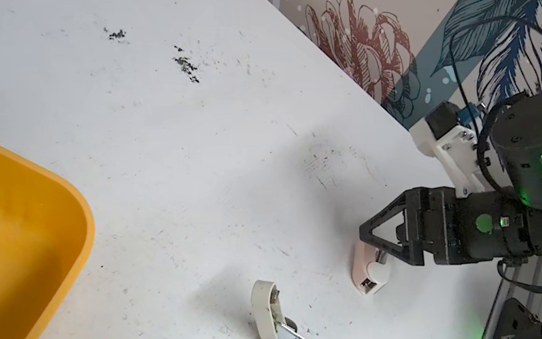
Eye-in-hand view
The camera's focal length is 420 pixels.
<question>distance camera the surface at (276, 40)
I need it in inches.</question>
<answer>28.2 in.</answer>
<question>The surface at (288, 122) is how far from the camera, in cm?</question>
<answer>58.9 cm.</answer>
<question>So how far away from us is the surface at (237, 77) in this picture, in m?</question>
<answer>0.606 m.</answer>
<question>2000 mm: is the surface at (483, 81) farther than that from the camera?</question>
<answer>Nope.</answer>
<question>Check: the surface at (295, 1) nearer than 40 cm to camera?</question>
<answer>Nope.</answer>
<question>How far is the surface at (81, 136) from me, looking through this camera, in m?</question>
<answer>0.427 m.</answer>
